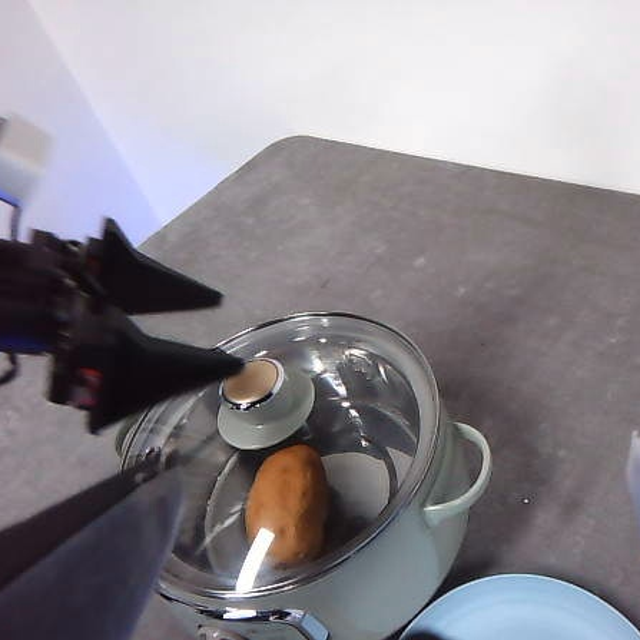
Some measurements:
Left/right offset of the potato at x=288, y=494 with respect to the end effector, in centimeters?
8.9 cm left

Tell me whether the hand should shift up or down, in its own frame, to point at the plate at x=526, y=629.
Down

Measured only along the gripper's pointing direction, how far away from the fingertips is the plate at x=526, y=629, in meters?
0.243 m

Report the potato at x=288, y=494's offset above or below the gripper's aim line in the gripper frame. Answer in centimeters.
20.2 cm down

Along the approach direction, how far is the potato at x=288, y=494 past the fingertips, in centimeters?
28.3 cm

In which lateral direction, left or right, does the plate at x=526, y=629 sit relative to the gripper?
Right

